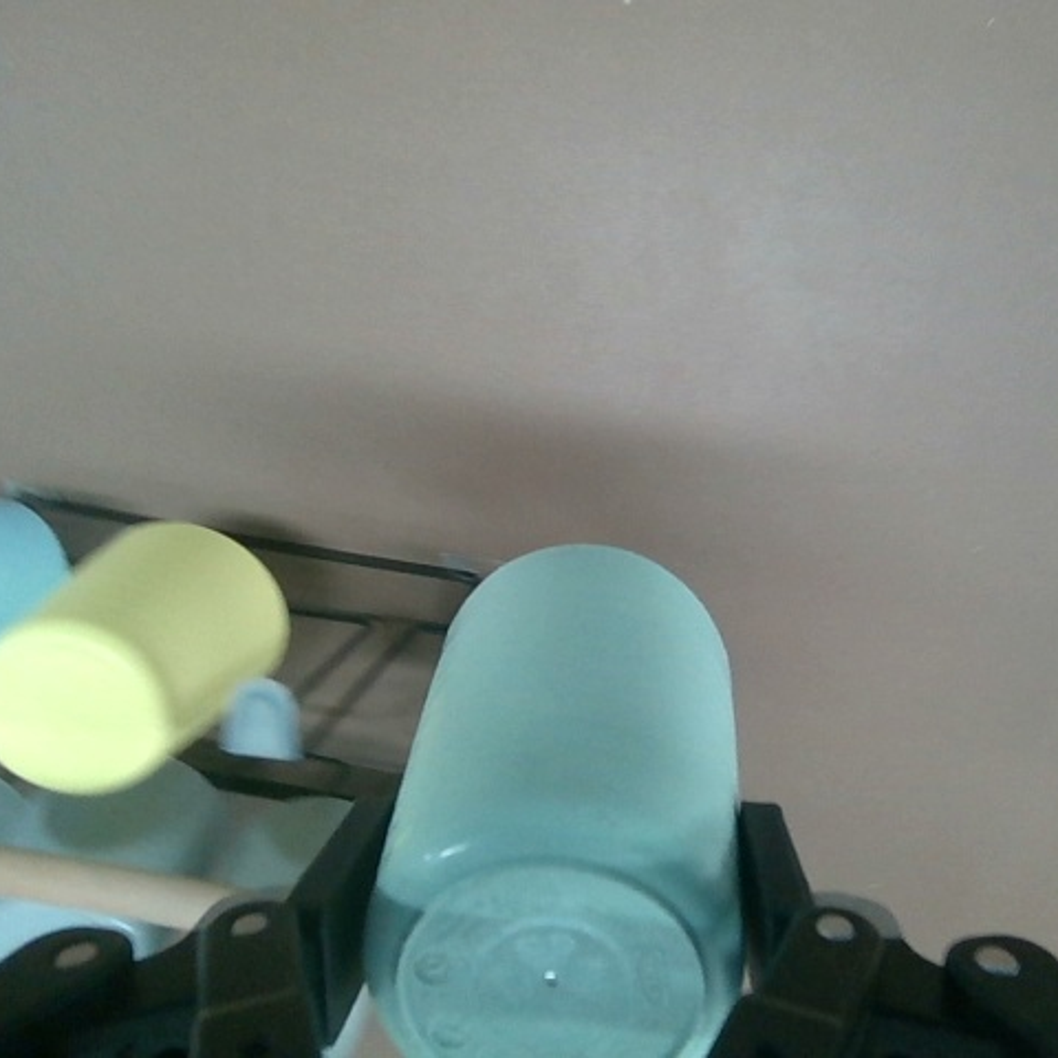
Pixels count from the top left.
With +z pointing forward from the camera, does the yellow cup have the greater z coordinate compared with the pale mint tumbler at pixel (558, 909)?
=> yes
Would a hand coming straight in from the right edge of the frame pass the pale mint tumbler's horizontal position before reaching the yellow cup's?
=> yes
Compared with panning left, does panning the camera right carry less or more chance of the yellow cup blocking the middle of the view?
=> less
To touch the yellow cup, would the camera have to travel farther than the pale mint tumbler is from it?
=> yes
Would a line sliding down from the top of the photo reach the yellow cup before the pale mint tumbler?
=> yes
